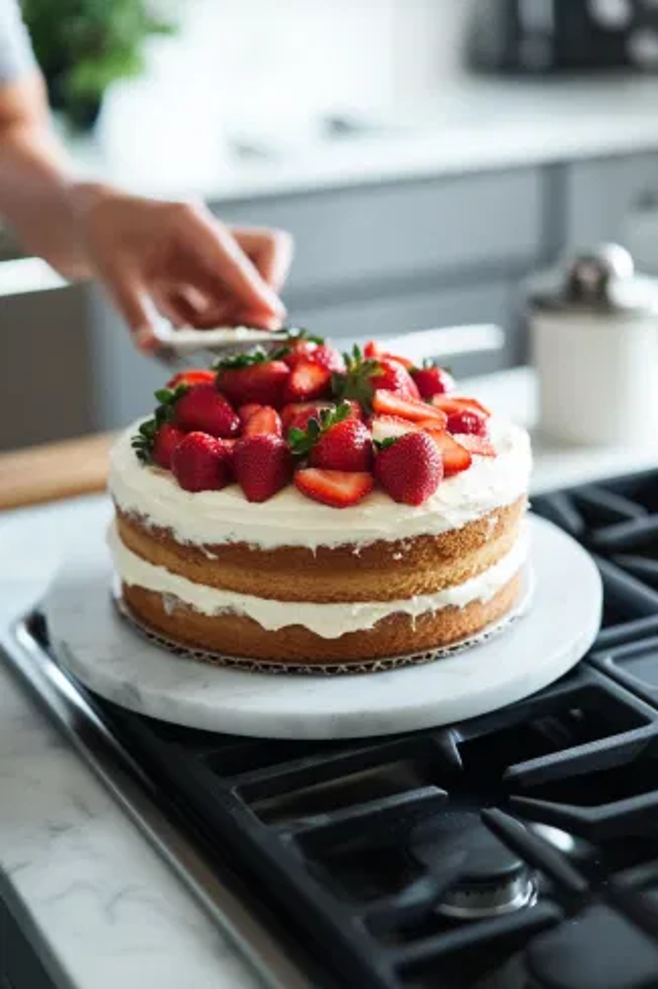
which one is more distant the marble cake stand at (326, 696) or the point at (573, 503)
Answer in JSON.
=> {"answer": "point at (573, 503)"}
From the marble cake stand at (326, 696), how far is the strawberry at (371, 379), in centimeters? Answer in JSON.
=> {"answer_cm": 20.4}
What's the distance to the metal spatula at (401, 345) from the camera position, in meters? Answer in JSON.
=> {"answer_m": 1.572}
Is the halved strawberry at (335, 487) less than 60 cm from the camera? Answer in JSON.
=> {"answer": false}
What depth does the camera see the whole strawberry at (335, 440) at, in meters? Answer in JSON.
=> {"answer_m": 1.275}
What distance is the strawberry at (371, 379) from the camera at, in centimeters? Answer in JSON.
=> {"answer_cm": 135.9}
